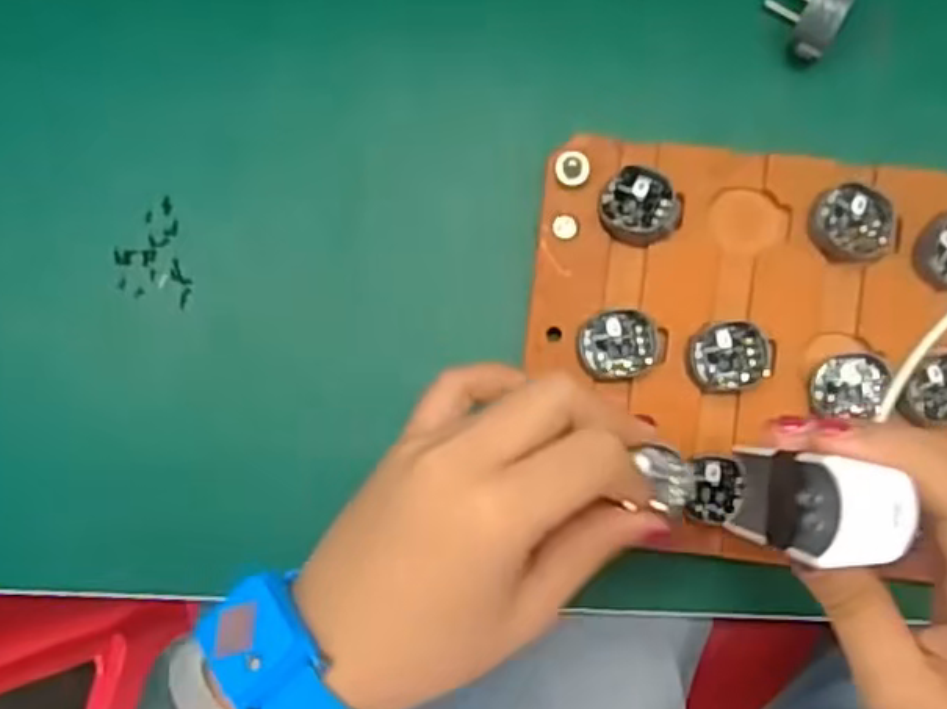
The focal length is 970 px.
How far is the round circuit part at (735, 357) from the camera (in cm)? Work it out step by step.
Edge pixels: (686, 356), (774, 356)
True size ≈ 3.2 cm
Size in pixels = 774 - 686 = 88 px
Depth = focal length · true size / size in pixels = 970 · 3.2 / 88 = 35.3 cm
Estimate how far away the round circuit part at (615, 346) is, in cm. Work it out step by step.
Edge pixels: (575, 346), (664, 346)
True size ≈ 3.2 cm
Size in pixels = 664 - 575 = 89 px
Depth = focal length · true size / size in pixels = 970 · 3.2 / 89 = 34.9 cm
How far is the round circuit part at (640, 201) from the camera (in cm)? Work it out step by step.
Edge pixels: (597, 205), (683, 205)
True size ≈ 3.2 cm
Size in pixels = 683 - 597 = 86 px
Depth = focal length · true size / size in pixels = 970 · 3.2 / 86 = 36.1 cm
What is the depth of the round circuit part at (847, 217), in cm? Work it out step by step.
Edge pixels: (808, 222), (896, 222)
True size ≈ 3.2 cm
Size in pixels = 896 - 808 = 88 px
Depth = focal length · true size / size in pixels = 970 · 3.2 / 88 = 35.3 cm
